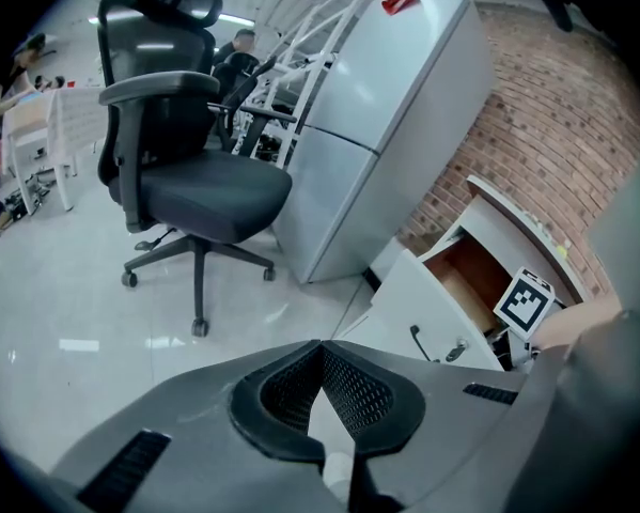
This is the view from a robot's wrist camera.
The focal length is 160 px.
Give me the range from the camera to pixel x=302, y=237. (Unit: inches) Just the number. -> 28.9
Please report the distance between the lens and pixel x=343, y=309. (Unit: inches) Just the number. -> 32.6
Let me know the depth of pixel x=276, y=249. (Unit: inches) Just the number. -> 36.1
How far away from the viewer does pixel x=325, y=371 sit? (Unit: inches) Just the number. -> 3.7
